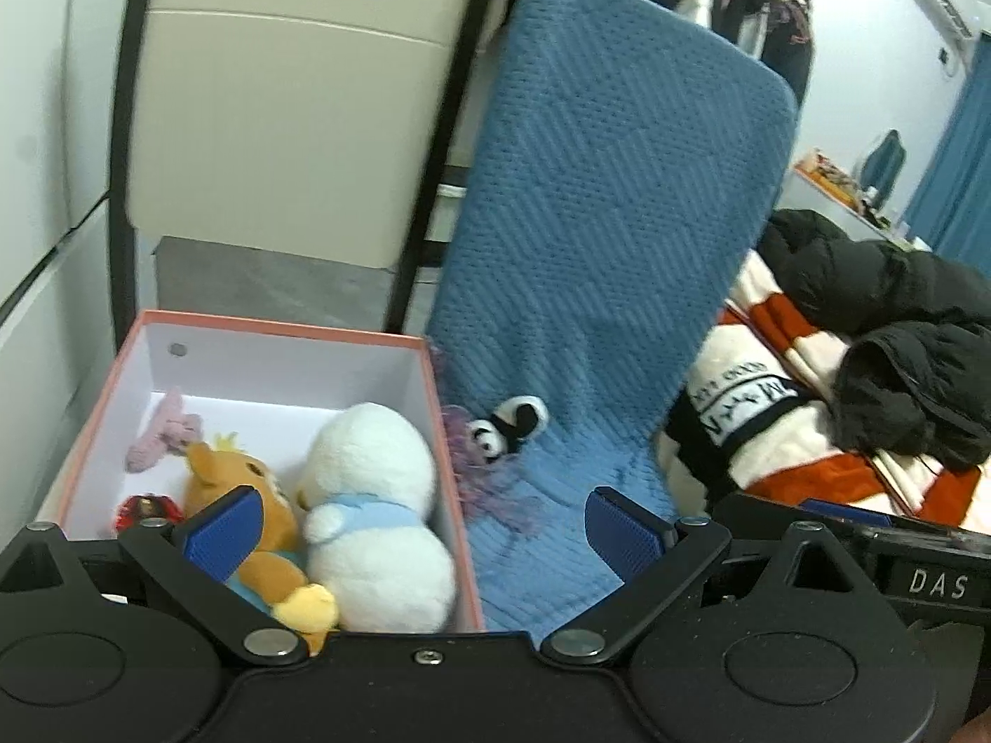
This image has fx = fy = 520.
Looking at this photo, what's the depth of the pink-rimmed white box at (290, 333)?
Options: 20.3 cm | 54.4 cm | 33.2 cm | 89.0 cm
54.4 cm
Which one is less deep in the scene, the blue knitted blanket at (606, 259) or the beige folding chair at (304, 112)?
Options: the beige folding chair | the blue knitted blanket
the beige folding chair
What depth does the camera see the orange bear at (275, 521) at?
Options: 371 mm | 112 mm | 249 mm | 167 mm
371 mm
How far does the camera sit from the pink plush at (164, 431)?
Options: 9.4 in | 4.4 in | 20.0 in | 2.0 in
20.0 in
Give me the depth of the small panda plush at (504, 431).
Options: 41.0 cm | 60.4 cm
60.4 cm
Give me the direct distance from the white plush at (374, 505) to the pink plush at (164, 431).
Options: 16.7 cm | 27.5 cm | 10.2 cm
27.5 cm
